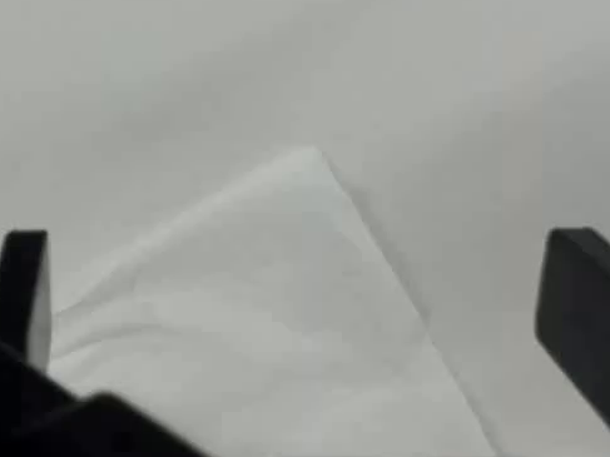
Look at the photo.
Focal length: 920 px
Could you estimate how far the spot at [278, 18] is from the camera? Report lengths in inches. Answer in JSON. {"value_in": 12.4}
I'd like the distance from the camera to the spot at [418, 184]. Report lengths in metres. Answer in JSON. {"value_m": 0.351}
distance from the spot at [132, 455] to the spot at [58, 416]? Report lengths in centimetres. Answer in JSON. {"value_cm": 1.0}
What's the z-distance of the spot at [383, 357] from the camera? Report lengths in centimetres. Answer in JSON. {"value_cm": 37.6}
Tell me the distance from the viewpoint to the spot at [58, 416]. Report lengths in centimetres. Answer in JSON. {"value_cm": 9.5}
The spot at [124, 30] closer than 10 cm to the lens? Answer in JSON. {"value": false}
